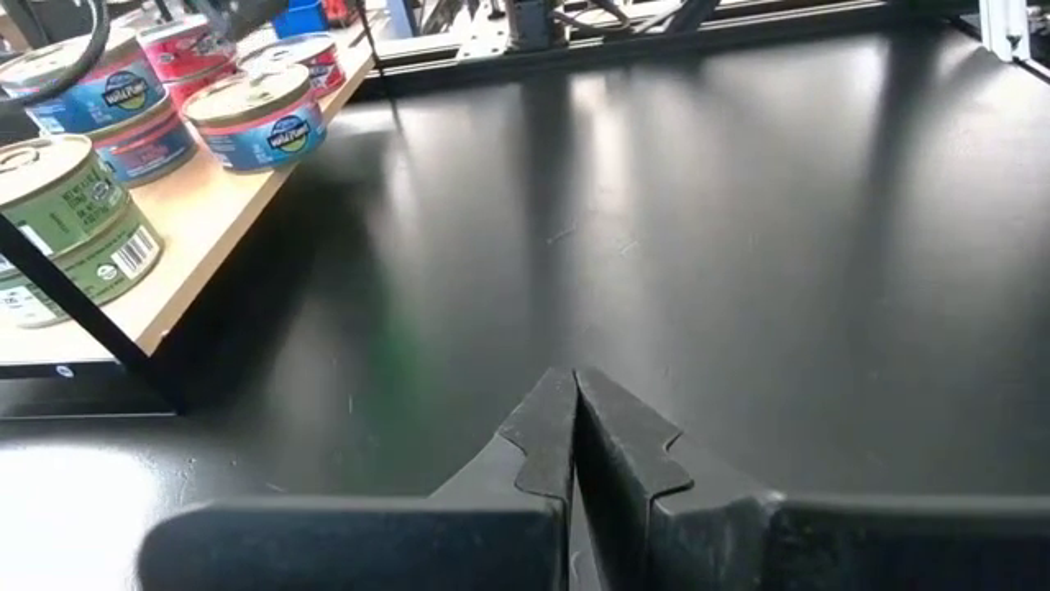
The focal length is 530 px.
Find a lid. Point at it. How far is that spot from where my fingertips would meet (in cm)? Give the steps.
Where the fingertips would meet: at (578, 394), depth ≈ 11.0 cm
Lid: at (238, 99), depth ≈ 34.7 cm
Ahead = object depth - fingertip depth = 34.7 - 11.0 = 23.7 cm
Right of the fingertips ≈ -20.1 cm
Down from the fingertips ≈ -15.2 cm
Distance = √(ahead² + right² + down²) = √(23.7² + (-20.1)² + (-15.2)²) = 34.6 cm
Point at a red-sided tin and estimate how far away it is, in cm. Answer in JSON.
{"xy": [184, 48], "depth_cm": 37.6}
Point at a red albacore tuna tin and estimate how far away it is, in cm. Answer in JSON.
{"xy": [307, 50], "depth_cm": 43.9}
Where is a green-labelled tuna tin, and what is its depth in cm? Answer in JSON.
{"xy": [107, 265], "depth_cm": 26.8}
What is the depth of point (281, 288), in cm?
33.4
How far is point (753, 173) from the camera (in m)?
0.340
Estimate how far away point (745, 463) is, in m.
0.201
